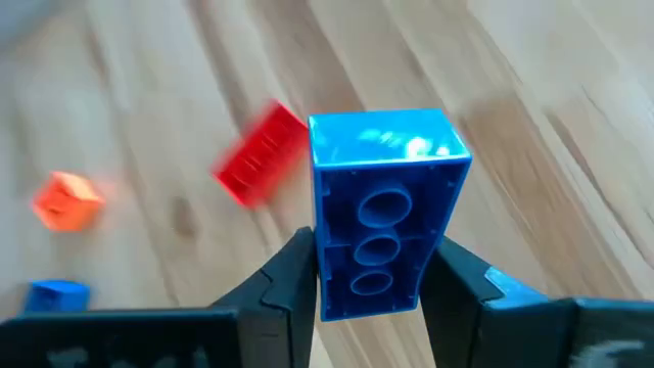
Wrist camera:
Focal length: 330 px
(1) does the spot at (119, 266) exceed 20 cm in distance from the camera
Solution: yes
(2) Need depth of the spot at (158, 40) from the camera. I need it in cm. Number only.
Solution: 27.0
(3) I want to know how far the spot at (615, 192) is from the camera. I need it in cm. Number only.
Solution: 17.4
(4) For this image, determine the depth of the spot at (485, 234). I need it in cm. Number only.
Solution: 18.7
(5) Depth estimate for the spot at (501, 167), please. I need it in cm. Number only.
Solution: 18.9
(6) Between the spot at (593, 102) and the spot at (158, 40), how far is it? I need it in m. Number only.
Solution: 0.311
